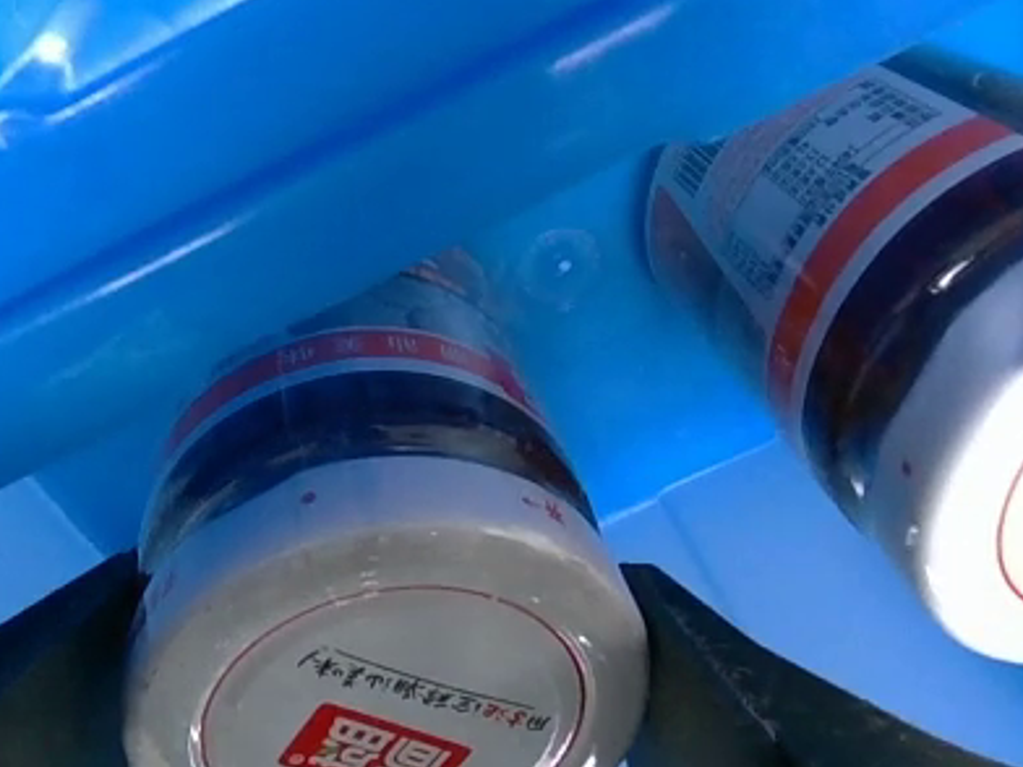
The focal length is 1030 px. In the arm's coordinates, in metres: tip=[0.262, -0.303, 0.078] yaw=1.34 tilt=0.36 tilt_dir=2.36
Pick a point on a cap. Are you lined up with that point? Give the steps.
Cap: pixel (384, 679)
Going straight down, the gripper lands at: (384, 584)
Offset right in the image ≈ -0.006 m
Offset up in the image ≈ 0.015 m, ignoring height (the point only appears below the landing spot because of the viewpoint)
Image right, in the arm's axes = (cos(yaw), sin(yaw)) = (cos(1.34), sin(1.34)) = (0.229, 0.973)
Image up, in the arm's axes = (-sin(yaw), cos(yaw)) = (-0.973, 0.229)
Move = offset right × image right + offset up × image up = -0.006 × (0.229, 0.973) + 0.015 × (-0.973, 0.229) = (-0.016, -0.002) m
New position = tip + move = (0.262, -0.303) + (-0.016, -0.002) = (0.246, -0.305) m
Distance to move = √((-0.016)² + (-0.002)²) = 0.016 m
Lined up (within 0.02 m)? 0.016 < 0.02, so yes
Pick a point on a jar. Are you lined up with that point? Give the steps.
Jar: pixel (995, 301)
Going straight down, the gripper lands at: (384, 584)
Offset right in the image ≈ 0.063 m
Offset up in the image ≈ 0.051 m
Image right, in the arm's axes = (cos(yaw), sin(yaw)) = (cos(1.34), sin(1.34)) = (0.229, 0.973)
Image up, in the arm's axes = (-sin(yaw), cos(yaw)) = (-0.973, 0.229)
Move = offset right × image right + offset up × image up = 0.063 × (0.229, 0.973) + 0.051 × (-0.973, 0.229) = (-0.035, 0.073) m
New position = tip + move = (0.262, -0.303) + (-0.035, 0.073) = (0.227, -0.230) m
Distance to move = √((-0.035)² + 0.073²) = 0.081 m
Lined up (within 0.02 m)? 0.081 ≥ 0.02, so no
